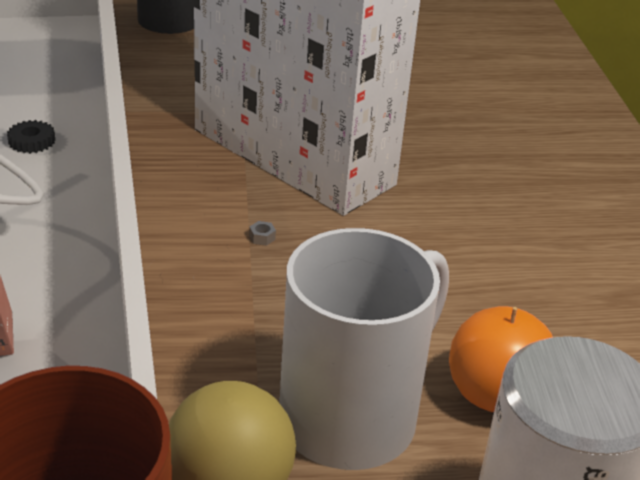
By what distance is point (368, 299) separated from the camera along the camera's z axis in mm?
601

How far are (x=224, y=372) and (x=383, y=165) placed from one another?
0.22 m

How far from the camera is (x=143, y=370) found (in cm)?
52.0

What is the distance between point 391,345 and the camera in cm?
52.5

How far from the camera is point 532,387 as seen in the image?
47.8 cm

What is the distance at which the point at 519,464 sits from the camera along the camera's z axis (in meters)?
0.48

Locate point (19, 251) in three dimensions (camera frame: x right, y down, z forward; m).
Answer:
(-0.199, 0.008, 0.704)

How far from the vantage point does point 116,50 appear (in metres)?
0.79

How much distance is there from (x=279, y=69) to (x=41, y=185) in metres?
0.19

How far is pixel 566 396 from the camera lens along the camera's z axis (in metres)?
0.47

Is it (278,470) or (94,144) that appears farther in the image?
(94,144)

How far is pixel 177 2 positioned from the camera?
3.169 ft

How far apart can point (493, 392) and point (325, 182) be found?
23.5cm

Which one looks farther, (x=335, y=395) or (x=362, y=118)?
(x=362, y=118)

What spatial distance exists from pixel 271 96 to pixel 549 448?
0.39m

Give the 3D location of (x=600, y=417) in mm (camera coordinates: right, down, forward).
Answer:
(123, 78, 466)
